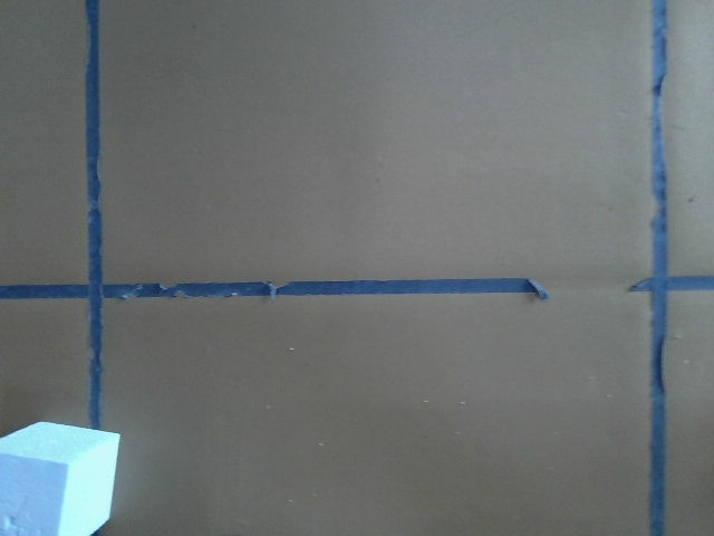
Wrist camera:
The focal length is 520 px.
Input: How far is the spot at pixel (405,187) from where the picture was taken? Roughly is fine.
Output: Approx. 14in.
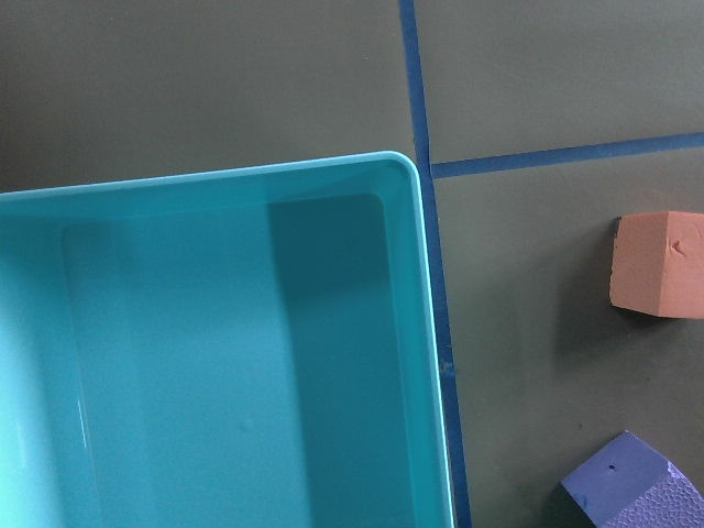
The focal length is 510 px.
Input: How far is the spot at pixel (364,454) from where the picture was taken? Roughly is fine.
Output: Approx. 14in.
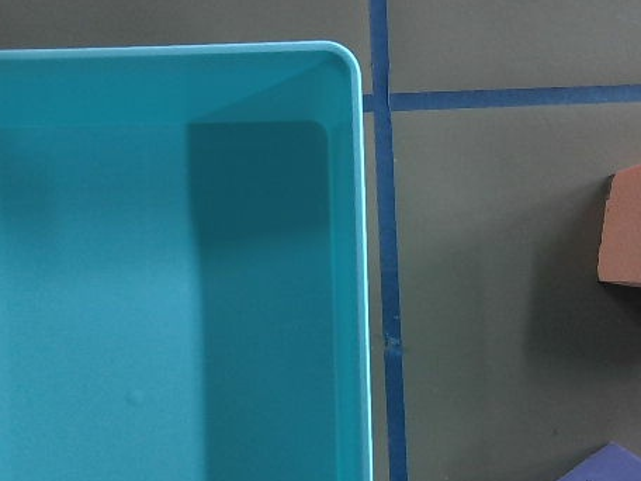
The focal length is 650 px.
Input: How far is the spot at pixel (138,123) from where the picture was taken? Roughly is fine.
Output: Approx. 14in.
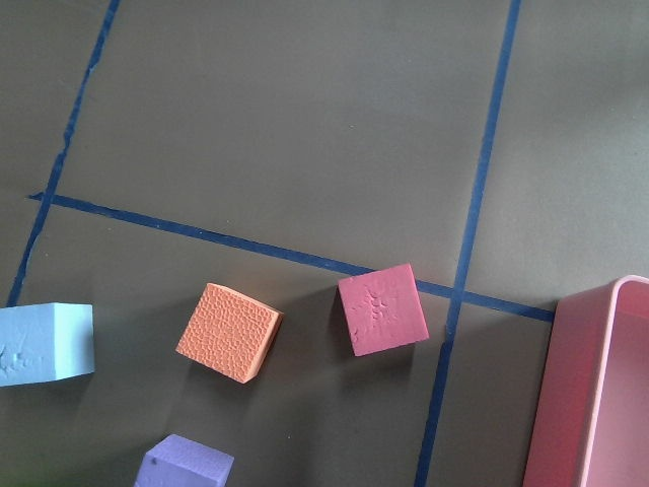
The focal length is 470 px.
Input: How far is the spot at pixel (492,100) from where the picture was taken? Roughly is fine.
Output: Approx. 18in.
